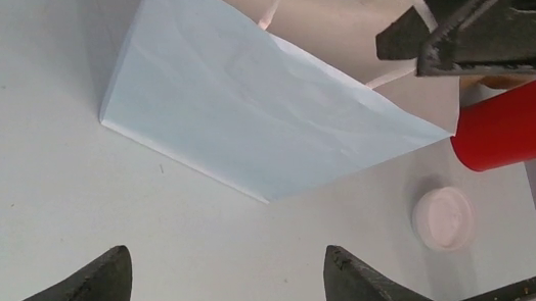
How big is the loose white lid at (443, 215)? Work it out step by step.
Physical size ≈ 8.9 cm
Opposite edges: (443, 187), (443, 251)
Size in pixels = 251 − 187 = 64 px
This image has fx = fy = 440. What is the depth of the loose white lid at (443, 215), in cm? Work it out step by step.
Distance from the camera = focal length × physical size / size in pixels = 440 × 8.9 / 64 = 61.2 cm
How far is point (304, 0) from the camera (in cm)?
36.5
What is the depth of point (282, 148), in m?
0.372
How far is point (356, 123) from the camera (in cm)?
29.9
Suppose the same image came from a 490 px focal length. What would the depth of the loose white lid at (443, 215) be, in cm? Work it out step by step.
Distance from the camera = focal length × physical size / size in pixels = 490 × 8.9 / 64 = 68.1 cm
